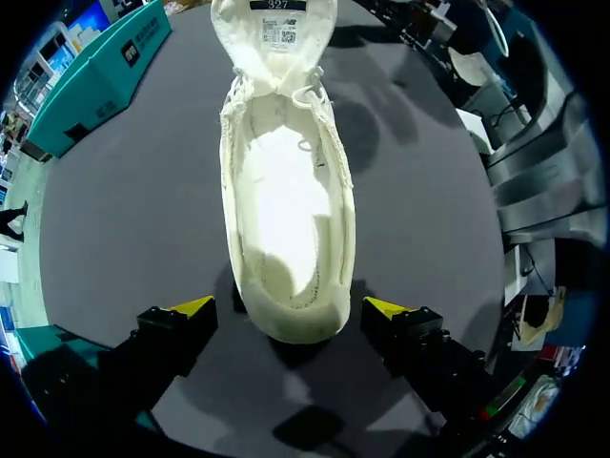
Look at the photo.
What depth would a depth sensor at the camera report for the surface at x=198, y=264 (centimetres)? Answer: Roughly 18.5 cm.
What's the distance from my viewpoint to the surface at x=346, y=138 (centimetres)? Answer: It's roughly 21.7 cm from the lens.
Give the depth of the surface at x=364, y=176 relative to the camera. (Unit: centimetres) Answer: It's about 21.0 cm away.
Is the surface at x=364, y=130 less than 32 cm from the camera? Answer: Yes
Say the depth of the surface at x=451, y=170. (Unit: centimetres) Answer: 22.2 cm, roughly.
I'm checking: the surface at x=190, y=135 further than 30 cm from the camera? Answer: No
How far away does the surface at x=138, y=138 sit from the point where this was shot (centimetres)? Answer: Looks like 20.4 cm.
